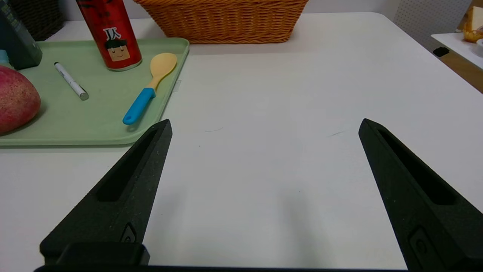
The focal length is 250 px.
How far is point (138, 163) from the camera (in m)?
0.097
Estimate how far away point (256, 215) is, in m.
0.190
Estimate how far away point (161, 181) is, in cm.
21.8
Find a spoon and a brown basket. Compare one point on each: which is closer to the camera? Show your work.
Spoon: at (163, 61), depth ≈ 35.7 cm
Brown basket: at (203, 21), depth ≈ 41.0 cm
Comparison: 35.7 < 41.0
Closer: spoon
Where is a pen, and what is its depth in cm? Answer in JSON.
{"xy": [76, 87], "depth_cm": 31.4}
